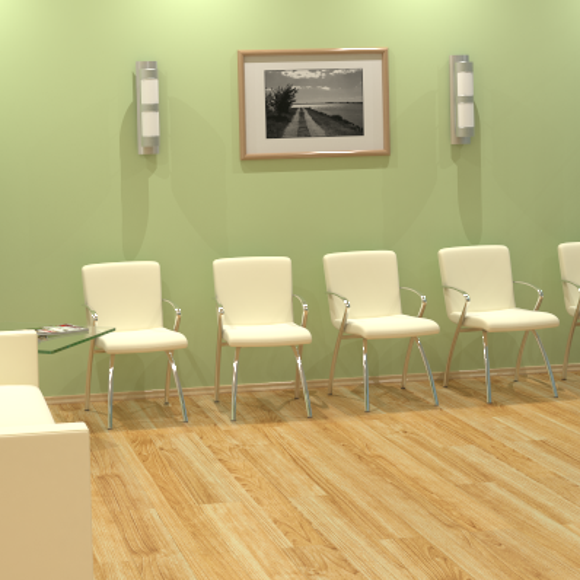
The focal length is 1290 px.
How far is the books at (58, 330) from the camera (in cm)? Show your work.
Edges: (36, 334), (87, 327)
Real size ≈ 28.3 cm
Size in pixels = √((87 - 36)² + (334 - 327)²) = 51 px
Depth = focal length · real size / size in pixels = 1290 · 28.3 / 51 = 715.8 cm
